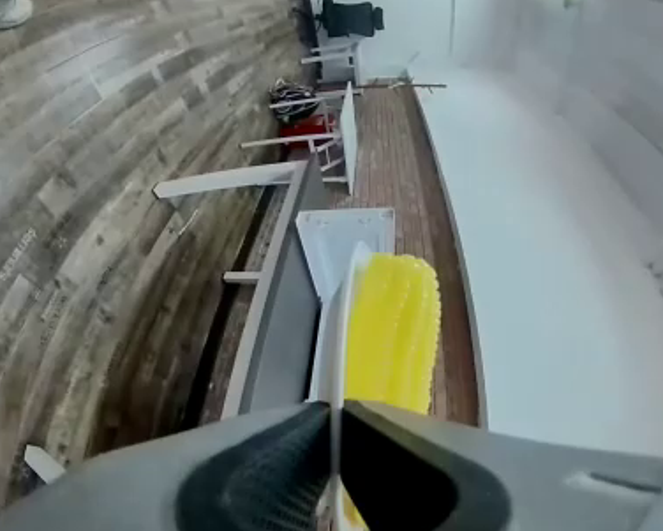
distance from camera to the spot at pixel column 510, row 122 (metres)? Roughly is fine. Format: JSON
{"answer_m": 2.20}
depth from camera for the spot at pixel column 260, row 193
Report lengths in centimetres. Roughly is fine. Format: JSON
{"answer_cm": 210}
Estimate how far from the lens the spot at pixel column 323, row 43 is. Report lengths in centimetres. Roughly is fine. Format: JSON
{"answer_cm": 323}
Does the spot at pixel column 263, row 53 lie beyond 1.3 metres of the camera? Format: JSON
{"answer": true}
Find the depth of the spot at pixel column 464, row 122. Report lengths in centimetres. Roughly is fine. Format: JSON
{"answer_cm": 226}
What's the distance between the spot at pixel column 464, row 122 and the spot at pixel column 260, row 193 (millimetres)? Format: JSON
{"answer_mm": 2036}
